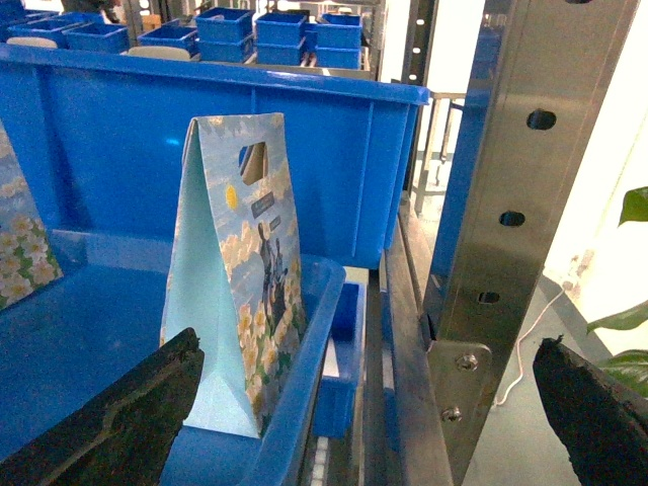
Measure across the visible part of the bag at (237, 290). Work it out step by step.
Real span ≈ 17.0 cm
Endpoints: (219, 431), (261, 115)
Span in the image = √((261 − 219)² + (431 − 115)²) = 319 px
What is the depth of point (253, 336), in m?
0.207
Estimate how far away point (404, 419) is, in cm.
20.5
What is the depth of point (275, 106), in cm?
33.8
